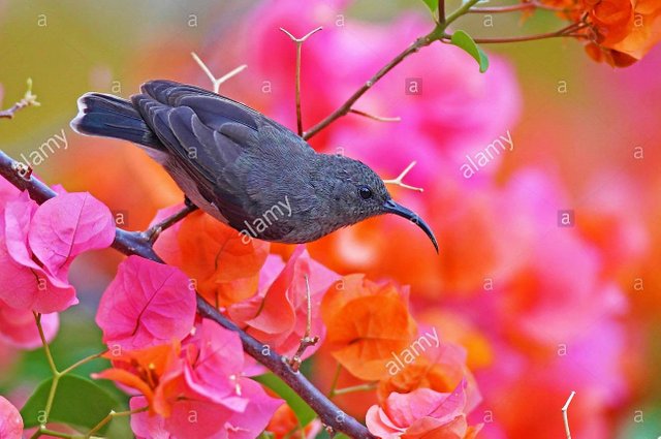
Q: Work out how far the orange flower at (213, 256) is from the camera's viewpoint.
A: 351 mm
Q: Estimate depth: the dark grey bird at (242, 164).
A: 400 mm
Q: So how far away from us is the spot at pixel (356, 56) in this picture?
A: 409 mm
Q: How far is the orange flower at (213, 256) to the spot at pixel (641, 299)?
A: 185 mm
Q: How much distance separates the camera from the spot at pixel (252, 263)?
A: 351 mm
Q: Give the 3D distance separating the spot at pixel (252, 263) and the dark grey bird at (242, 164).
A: 57 mm
